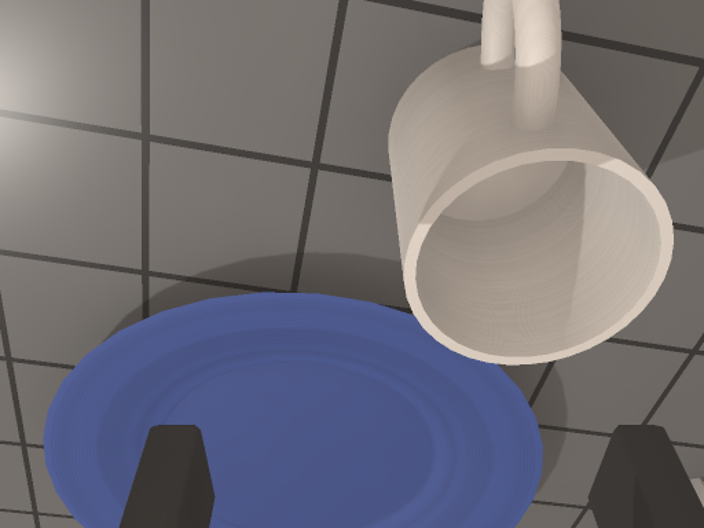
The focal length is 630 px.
<question>Is the spot at pixel column 403, row 470 positioned less than 0.09 m from the arm's fingertips?
[A] No
[B] Yes</question>
<answer>[A] No</answer>
<question>For alignment with the plate at column 299, row 418, would you move the gripper left or right?
[A] left
[B] right</question>
<answer>[A] left</answer>
<question>Give the lateral move that would center the gripper on the spot at pixel column 479, row 248.
[A] left 0.035 m
[B] right 0.035 m</question>
<answer>[B] right 0.035 m</answer>
<question>How far forward is the mug at column 527, row 224, measured from the fingertips along where the gripper points?
[A] 0.118 m
[B] 0.214 m</question>
<answer>[A] 0.118 m</answer>
<question>For alignment with the mug at column 527, row 224, is a left correction of the hand required?
[A] No
[B] Yes</question>
<answer>[A] No</answer>
